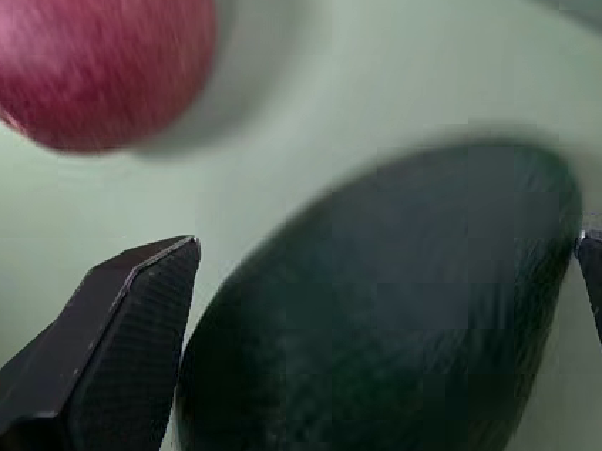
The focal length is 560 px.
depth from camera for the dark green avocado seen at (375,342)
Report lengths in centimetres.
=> Looks like 7.7 cm.
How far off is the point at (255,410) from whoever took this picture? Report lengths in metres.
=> Roughly 0.077 m.
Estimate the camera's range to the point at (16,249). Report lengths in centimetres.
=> Maybe 15.6 cm.
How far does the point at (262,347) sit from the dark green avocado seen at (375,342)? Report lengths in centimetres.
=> About 1.6 cm.
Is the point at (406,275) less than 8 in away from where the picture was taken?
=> Yes
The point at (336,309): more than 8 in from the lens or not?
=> No
